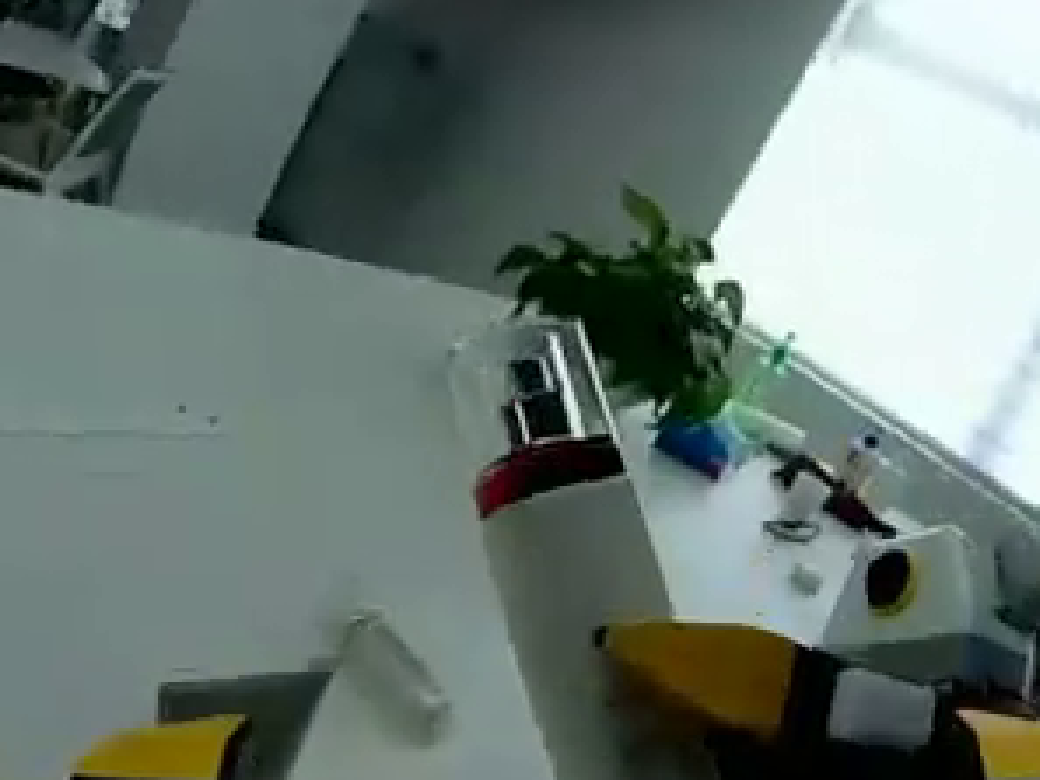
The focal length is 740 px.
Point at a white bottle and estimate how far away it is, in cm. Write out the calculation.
Pixel: (562, 515)
Edge pixels: (511, 642), (668, 594)
Apparent size = √((668 − 511)² + (642 − 594)²) = 164 px
Real size ≈ 4.1 cm
Distance = focal length × real size ÷ apparent size = 740 × 4.1 ÷ 164 = 18.5 cm
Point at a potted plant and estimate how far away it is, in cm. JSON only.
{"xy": [663, 330], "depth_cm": 104.4}
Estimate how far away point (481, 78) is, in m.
3.203
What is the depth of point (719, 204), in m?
2.657
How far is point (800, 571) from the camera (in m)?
1.028
